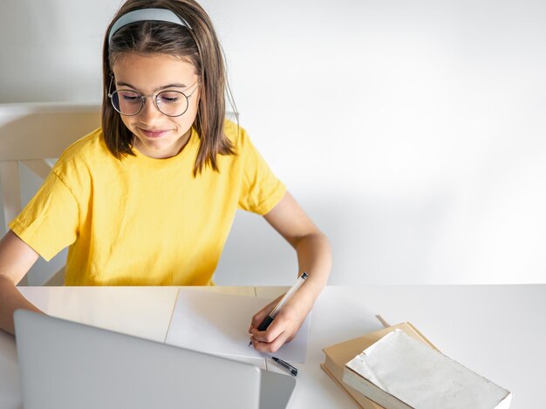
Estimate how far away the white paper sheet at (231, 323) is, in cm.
93.7
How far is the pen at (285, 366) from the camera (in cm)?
85.9
